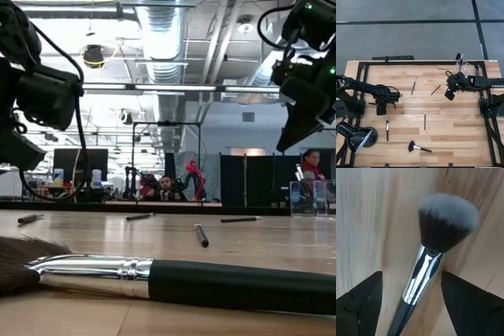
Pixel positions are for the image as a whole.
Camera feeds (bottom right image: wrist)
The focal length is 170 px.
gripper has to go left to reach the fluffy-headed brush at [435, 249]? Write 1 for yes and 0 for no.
0
